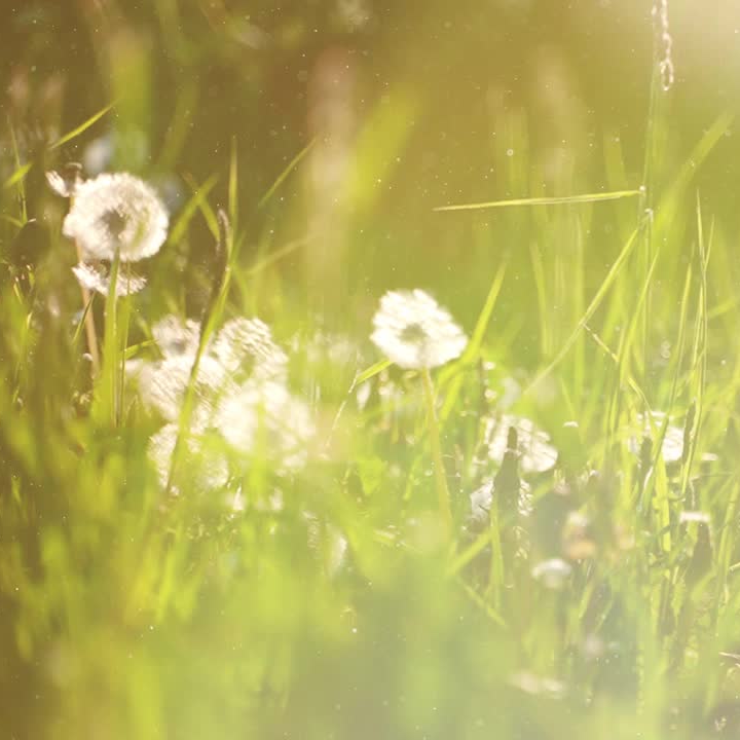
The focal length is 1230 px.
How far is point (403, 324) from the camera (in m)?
0.52
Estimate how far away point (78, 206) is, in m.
0.51
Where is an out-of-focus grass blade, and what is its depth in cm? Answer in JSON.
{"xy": [545, 200], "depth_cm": 51.0}
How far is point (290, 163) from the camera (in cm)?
51.2
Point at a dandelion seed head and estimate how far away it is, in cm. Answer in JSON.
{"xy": [115, 219], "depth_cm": 51.1}
